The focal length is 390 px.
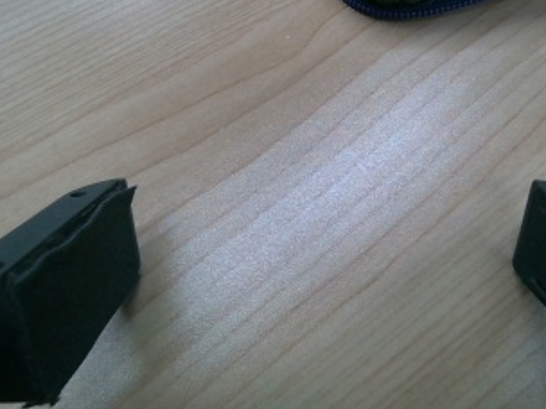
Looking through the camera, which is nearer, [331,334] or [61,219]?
[61,219]

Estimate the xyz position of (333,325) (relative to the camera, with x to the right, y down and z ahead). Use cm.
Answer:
(1.4, 2.9, 9.2)

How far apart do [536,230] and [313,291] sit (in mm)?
51

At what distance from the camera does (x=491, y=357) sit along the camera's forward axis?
0.087 metres

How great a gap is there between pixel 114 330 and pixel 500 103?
123 mm

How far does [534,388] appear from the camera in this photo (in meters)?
0.084

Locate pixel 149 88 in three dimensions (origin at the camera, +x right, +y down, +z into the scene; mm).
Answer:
(-37, -35, 121)

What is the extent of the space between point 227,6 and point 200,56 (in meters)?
0.023

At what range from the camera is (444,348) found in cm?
8.8

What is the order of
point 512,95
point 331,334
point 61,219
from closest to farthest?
point 61,219 → point 331,334 → point 512,95

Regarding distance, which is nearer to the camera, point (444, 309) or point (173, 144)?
point (444, 309)

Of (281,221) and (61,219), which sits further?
(281,221)

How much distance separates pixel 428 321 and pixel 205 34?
108 millimetres

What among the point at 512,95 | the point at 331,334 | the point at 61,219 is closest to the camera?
the point at 61,219

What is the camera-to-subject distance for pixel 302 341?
0.299ft

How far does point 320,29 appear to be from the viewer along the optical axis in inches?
4.96

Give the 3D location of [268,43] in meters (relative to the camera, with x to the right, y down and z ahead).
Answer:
(-0.001, -0.052, 0.125)

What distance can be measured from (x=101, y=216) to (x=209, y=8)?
0.090m

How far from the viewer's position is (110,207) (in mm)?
78

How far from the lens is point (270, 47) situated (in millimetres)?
124

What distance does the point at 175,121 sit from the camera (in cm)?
11.6

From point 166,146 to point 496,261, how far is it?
94mm

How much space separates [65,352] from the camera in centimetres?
6.7
